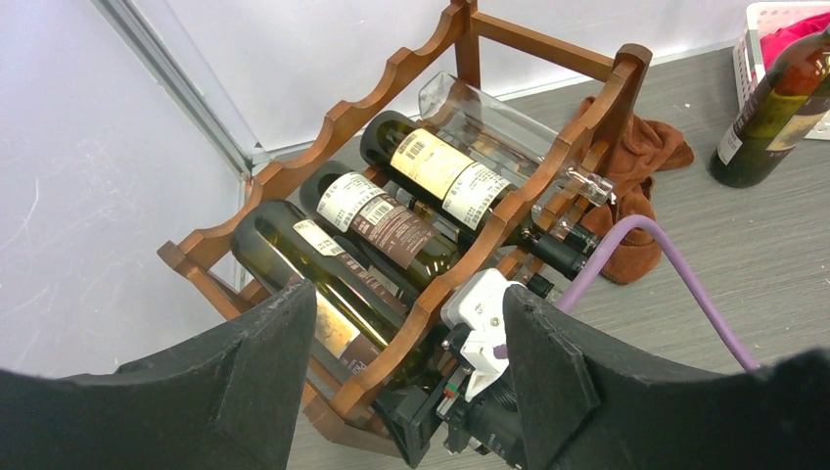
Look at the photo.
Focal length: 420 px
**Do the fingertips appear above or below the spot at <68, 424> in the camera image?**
above

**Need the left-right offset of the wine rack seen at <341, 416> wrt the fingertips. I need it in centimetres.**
left 5

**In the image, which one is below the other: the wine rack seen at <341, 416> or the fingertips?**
the wine rack seen at <341, 416>

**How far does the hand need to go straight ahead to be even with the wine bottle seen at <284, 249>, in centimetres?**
14

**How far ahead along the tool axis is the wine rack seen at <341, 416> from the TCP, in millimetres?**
6

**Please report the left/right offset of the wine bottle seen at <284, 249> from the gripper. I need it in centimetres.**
left 11

